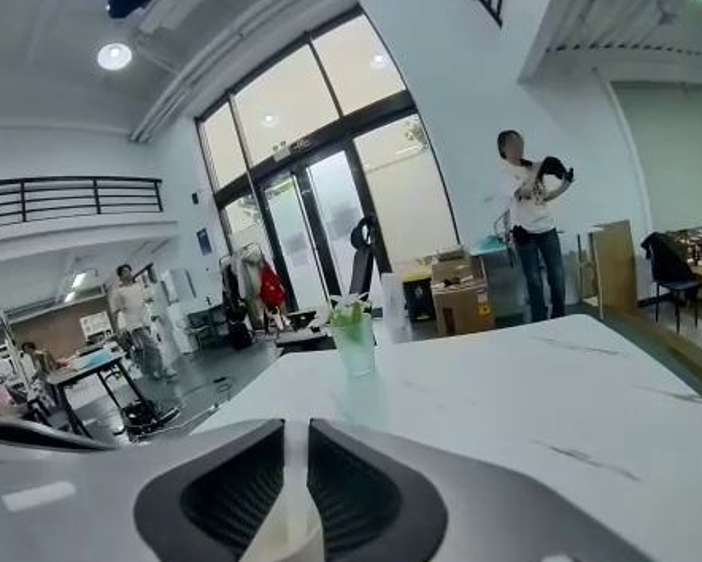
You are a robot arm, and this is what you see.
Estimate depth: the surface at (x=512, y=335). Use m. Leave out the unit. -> 0.42
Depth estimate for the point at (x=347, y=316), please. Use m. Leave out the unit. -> 0.44
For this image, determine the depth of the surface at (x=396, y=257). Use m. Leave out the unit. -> 2.89
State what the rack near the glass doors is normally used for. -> It is normally used for hanging coats and other clothes.
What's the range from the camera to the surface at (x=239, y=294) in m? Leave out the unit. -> 3.18
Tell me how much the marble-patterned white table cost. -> Can't tell from the photo.
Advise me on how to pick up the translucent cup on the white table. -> Grip its sides gently and keep it upright.
